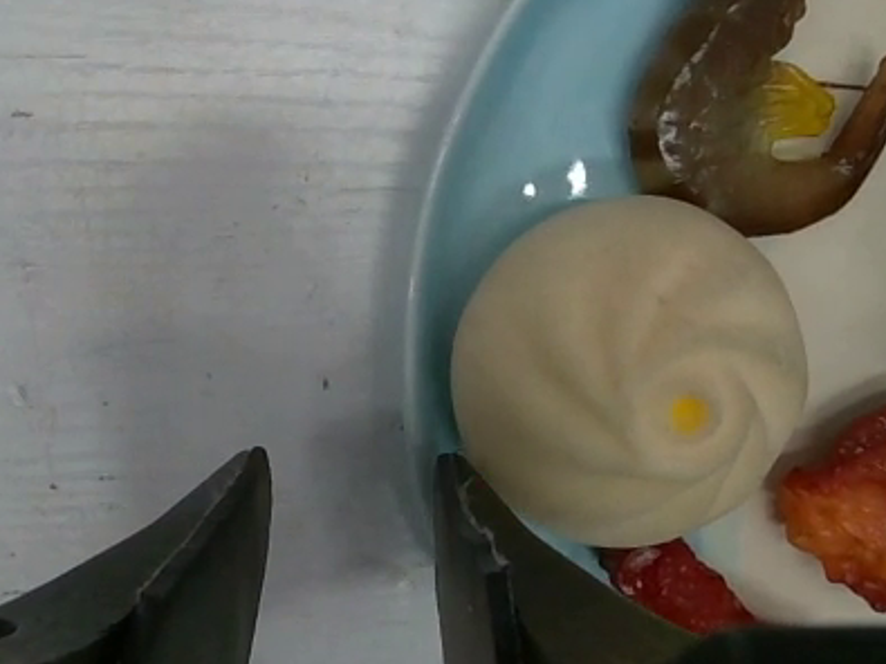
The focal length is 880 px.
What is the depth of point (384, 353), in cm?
16.4
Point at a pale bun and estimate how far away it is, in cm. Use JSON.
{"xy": [629, 369], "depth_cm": 12.8}
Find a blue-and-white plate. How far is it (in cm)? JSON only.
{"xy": [532, 117], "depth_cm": 14.9}
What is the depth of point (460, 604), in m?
0.102
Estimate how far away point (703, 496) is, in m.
0.136
